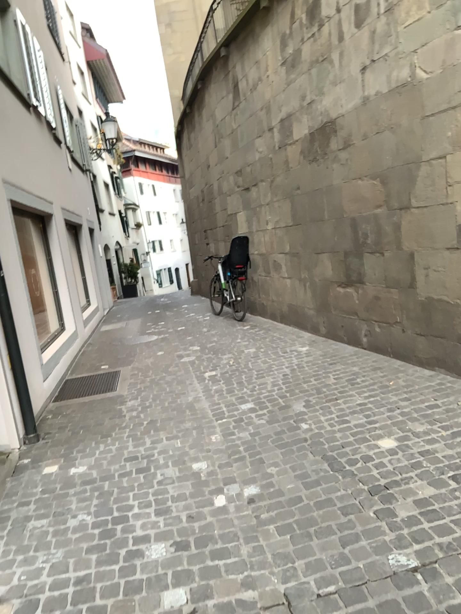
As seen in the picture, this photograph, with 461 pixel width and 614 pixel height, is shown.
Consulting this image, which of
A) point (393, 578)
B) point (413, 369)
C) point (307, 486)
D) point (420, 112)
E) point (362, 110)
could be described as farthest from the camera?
point (362, 110)

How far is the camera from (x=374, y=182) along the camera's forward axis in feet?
15.1

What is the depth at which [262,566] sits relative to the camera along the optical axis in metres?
2.28

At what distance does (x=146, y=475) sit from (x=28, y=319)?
2.27 metres

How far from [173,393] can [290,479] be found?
219 cm

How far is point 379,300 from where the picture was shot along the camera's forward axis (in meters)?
4.86

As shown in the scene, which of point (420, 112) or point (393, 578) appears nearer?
point (393, 578)

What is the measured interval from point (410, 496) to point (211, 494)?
3.53ft

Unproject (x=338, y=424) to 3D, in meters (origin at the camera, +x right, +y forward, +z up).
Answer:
(0.74, 3.56, -0.83)

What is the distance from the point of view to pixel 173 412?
439cm

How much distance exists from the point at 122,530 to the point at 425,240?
3.07 meters

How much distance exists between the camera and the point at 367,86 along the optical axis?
4.68 m

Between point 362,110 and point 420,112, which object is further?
point 362,110

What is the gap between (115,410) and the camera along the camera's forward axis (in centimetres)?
466

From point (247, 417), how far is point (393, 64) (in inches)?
123

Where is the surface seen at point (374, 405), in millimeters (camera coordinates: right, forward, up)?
(1048, 3773, -734)

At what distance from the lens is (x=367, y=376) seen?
4438 millimetres

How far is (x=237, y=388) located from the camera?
15.6ft

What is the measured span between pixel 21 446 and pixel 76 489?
1.09 meters

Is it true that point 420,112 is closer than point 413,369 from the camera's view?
Yes

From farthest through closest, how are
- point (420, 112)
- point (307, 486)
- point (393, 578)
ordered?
1. point (420, 112)
2. point (307, 486)
3. point (393, 578)

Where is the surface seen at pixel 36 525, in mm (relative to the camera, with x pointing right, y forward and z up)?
(-1067, 2816, -1203)

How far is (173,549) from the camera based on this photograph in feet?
8.07
